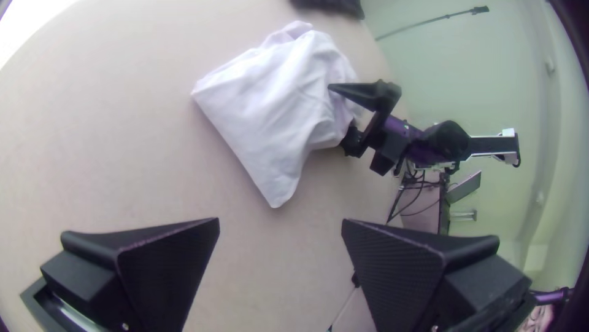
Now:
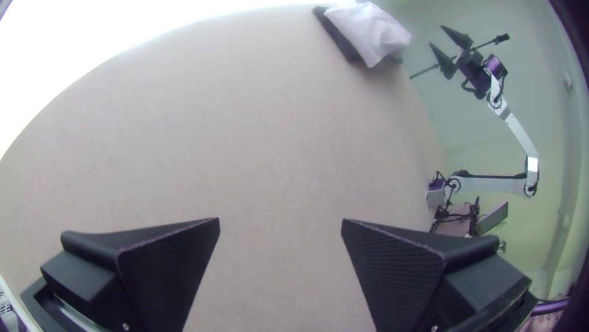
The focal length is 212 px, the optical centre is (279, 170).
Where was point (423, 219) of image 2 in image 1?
[387, 187]
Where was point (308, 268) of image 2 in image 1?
[239, 253]
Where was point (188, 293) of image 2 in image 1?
on the gripper
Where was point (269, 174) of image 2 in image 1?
[178, 140]
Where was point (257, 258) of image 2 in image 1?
hidden
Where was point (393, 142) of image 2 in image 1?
hidden
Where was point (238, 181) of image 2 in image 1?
[140, 151]
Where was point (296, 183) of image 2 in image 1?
[215, 149]
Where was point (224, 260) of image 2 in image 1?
hidden
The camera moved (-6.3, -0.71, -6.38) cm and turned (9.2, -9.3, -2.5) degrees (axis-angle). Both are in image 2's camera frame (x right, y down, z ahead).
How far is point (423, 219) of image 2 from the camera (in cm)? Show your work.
Match in image 1: (387, 187)
Lens distortion: too large to triangulate
Estimated depth ≈ 51.4 cm
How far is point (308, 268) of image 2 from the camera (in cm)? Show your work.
Match in image 1: (239, 253)
Lens distortion: too large to triangulate
Estimated depth ≈ 30.9 cm
